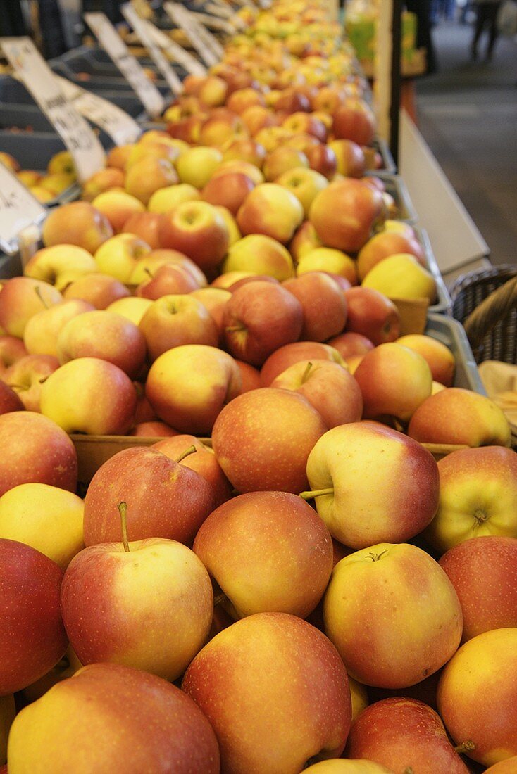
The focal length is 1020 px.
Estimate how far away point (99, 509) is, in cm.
60.1
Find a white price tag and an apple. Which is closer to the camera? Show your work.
White price tag: pixel (125, 62), depth ≈ 148.4 cm
Apple: pixel (137, 604), depth ≈ 53.3 cm
Comparison: 53.3 < 148.4
Closer to the camera: apple
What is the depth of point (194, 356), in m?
0.740
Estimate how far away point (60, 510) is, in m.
0.634
